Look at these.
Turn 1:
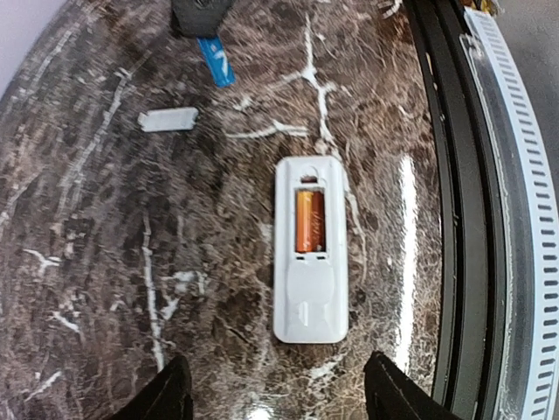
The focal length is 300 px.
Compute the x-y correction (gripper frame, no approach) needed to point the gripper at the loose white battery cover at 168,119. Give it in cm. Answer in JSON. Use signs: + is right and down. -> {"right_cm": -10.5, "down_cm": -5.8}
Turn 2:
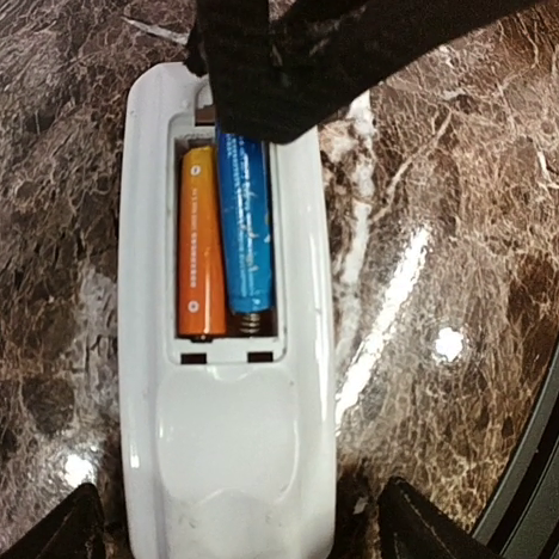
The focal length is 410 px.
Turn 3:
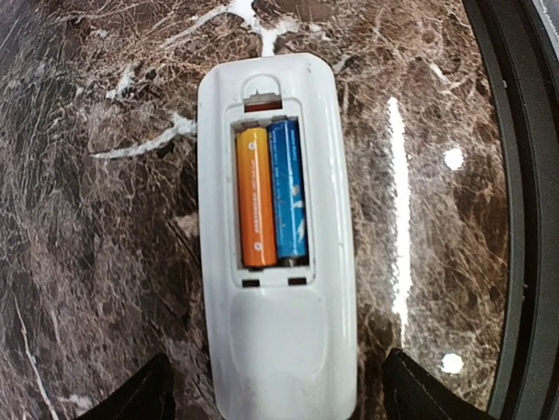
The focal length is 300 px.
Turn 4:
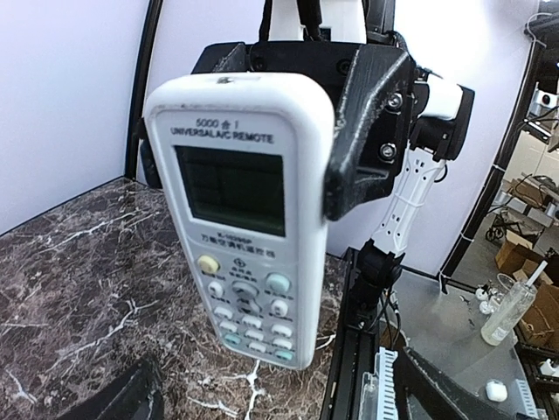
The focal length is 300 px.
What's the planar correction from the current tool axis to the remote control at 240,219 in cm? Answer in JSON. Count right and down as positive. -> {"right_cm": -1.1, "down_cm": -5.2}
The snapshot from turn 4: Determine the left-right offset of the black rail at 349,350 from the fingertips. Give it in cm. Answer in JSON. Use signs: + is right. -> {"right_cm": 13.2}
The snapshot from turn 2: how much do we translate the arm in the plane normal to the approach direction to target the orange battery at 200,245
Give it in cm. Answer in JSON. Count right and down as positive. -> {"right_cm": -1.0, "down_cm": -6.0}
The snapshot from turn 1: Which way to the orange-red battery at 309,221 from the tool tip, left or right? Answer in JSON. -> {"result": "right"}
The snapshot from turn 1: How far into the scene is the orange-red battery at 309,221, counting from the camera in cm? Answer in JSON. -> {"result_cm": 20.2}
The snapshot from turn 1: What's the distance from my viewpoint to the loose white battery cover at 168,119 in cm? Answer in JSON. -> {"result_cm": 27.2}
